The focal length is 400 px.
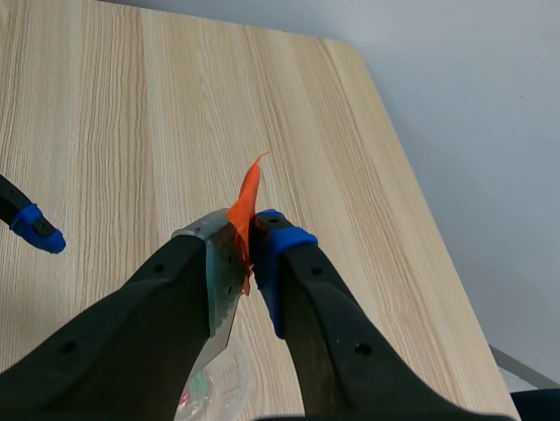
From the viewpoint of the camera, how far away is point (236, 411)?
0.295 m

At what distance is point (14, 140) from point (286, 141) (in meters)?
0.329

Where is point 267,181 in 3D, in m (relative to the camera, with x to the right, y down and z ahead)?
(-0.016, -0.038, 0.521)

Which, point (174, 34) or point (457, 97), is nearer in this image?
point (174, 34)

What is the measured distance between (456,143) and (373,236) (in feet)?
1.338

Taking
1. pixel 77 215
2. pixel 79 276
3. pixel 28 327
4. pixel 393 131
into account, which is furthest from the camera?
pixel 393 131

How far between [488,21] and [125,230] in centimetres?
64.0

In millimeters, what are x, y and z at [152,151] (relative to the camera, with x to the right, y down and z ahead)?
(-156, -72, 487)

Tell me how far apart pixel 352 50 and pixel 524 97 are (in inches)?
12.57

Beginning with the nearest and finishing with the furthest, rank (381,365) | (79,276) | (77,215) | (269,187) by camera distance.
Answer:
1. (381,365)
2. (79,276)
3. (77,215)
4. (269,187)

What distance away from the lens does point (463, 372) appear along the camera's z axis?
46.7 centimetres

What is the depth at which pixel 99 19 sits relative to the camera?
573 millimetres

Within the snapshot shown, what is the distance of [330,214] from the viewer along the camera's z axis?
1.727ft

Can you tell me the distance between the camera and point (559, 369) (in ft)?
3.976

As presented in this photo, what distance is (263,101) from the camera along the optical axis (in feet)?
1.952

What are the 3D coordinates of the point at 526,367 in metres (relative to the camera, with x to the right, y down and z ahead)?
(0.814, 0.521, 1.269)

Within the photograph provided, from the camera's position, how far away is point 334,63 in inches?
27.66

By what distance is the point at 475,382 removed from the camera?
466 mm

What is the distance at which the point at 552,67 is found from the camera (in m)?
0.643

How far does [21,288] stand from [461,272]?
1.033m

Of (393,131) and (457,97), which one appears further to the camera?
(457,97)

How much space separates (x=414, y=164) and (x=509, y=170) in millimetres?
192

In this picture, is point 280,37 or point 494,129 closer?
point 280,37
